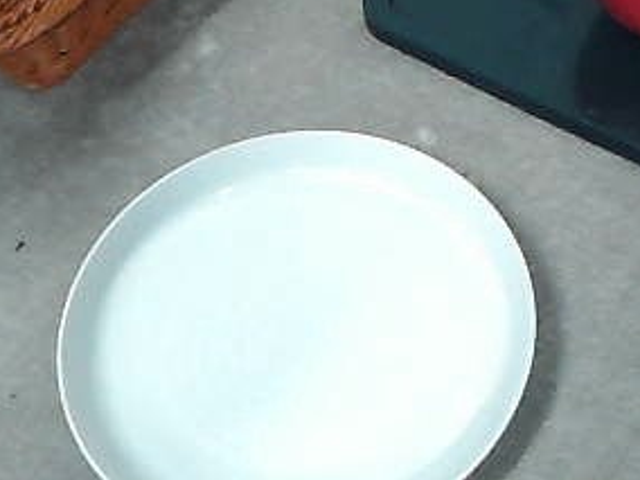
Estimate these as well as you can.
Looking at the spot at pixel <25, 197> and the empty white plate located at <298, 336>, what sits nearer the lens is the empty white plate located at <298, 336>.
Looking through the camera, the spot at pixel <34, 197> is about 468 mm away.
The distance between the lens and the spot at pixel <557, 145> is 442 mm.
The spot at pixel <591, 386> is at a depth of 379 mm.
The camera sees the spot at pixel <503, 298> at a depth of 393 mm.
The camera sees the spot at pixel <501, 192> at a depth of 433 mm.
